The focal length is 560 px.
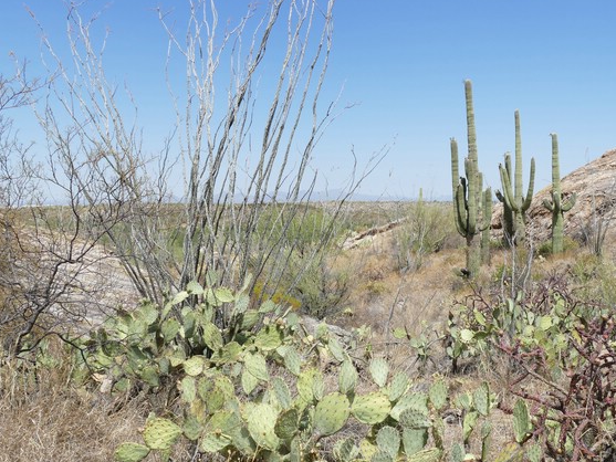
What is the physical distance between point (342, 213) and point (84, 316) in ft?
6.56

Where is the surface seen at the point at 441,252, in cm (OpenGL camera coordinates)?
(364, -59, -1499)

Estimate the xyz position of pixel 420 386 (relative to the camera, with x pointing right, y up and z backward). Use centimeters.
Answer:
(74, -102, -358)

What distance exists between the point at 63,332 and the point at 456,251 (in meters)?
12.3

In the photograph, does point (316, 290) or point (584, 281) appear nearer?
point (584, 281)

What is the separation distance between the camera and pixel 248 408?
2.19 meters

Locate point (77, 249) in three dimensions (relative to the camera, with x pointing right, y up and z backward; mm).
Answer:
(-2293, -199, -6010)

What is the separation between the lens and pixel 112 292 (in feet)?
17.8

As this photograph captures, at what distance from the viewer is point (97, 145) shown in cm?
369

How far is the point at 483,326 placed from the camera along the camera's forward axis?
13.2 ft

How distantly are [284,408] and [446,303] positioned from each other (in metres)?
5.19

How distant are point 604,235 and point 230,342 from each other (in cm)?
1112

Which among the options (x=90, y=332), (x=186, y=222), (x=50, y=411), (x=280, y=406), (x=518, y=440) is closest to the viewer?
(x=518, y=440)

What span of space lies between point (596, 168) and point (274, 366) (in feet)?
53.7

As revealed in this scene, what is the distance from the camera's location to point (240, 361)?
3106mm

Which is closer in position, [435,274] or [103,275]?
[103,275]

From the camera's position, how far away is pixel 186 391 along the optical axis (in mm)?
2498

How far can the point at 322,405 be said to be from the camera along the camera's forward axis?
2.07m

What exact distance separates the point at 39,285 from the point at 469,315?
10.4ft

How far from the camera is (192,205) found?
149 inches

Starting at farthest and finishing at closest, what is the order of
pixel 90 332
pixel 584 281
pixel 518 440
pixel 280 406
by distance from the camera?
pixel 584 281 → pixel 90 332 → pixel 280 406 → pixel 518 440

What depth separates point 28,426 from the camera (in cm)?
260
